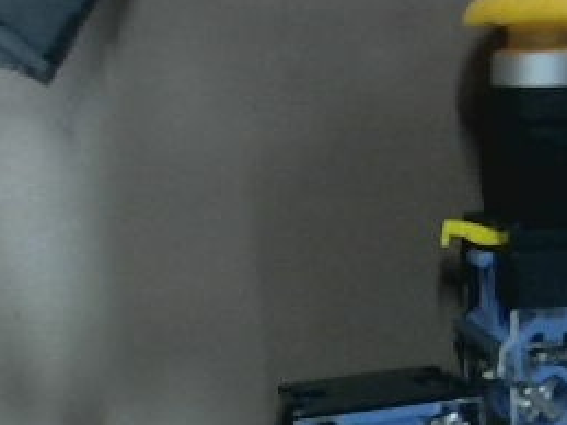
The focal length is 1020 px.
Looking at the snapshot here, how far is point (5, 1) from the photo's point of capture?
172mm

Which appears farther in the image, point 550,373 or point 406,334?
point 406,334

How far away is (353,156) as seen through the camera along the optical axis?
0.197 metres

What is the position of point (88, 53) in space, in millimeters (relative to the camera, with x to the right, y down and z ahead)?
(-36, -30, 190)

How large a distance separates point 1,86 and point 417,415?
9.6 centimetres

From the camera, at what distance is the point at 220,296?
7.69 inches

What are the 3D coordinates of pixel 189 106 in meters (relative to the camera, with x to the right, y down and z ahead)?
(-0.018, -0.020, 0.193)

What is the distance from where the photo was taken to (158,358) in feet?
0.638

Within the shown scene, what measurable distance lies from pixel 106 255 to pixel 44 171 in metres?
0.019

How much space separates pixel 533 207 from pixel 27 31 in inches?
3.60

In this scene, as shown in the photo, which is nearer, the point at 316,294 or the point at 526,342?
the point at 526,342

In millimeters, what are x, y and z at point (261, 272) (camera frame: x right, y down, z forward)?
(-4, 12, 196)

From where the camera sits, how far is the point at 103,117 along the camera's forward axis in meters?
0.191

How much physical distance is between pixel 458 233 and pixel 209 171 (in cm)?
4.8

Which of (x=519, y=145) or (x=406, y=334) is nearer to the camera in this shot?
(x=519, y=145)

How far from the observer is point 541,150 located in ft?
0.573

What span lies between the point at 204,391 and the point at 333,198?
45mm

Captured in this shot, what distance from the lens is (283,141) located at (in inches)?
7.68

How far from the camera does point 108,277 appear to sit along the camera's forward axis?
19.2 cm

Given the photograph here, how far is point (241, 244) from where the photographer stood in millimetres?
195

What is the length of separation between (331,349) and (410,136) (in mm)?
44
